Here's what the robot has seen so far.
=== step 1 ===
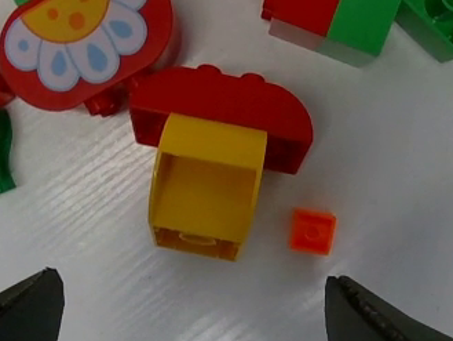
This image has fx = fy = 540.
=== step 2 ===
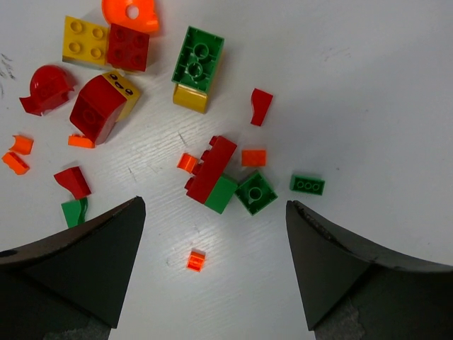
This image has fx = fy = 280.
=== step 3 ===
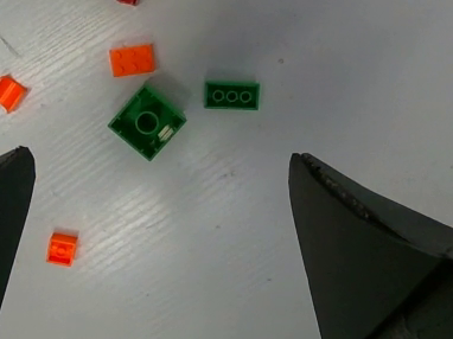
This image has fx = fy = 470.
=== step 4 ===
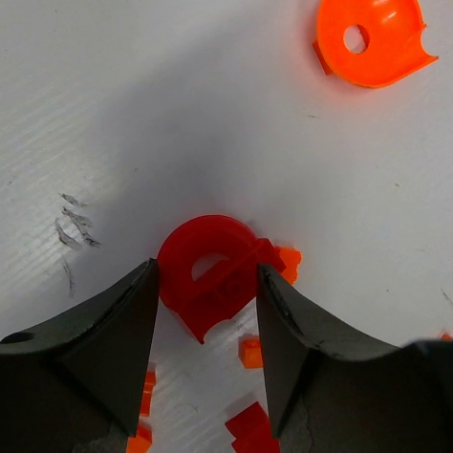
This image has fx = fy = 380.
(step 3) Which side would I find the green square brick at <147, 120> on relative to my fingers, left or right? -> Left.
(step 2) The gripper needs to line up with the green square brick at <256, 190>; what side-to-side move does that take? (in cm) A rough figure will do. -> 4 cm to the right.
